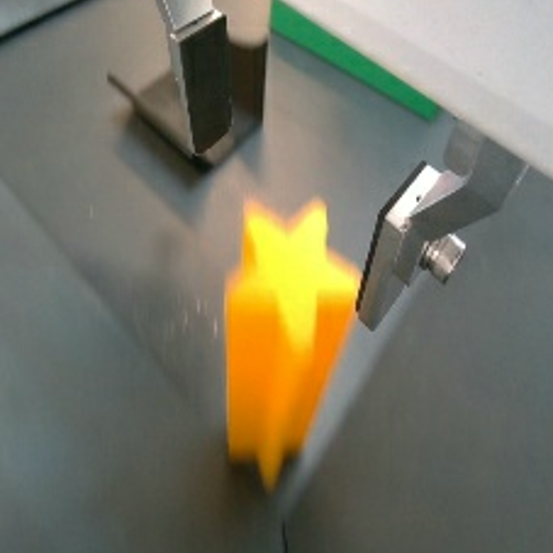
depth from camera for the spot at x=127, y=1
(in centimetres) 50 cm
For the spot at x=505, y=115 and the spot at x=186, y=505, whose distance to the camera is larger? the spot at x=186, y=505
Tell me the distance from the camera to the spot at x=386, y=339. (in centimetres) 31 cm
